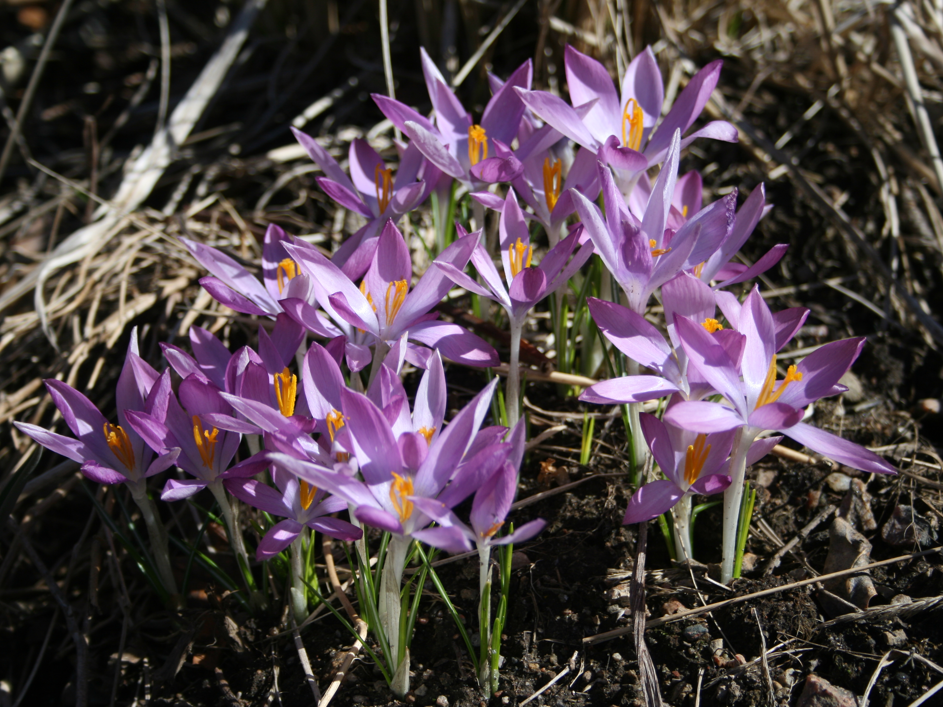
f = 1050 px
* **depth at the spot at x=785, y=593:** 0.278 meters
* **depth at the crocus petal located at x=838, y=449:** 0.238 meters
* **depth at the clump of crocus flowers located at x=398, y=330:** 0.270 meters
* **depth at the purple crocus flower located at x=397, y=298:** 0.267 meters
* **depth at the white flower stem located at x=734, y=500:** 0.262 meters
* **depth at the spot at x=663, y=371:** 0.253 meters
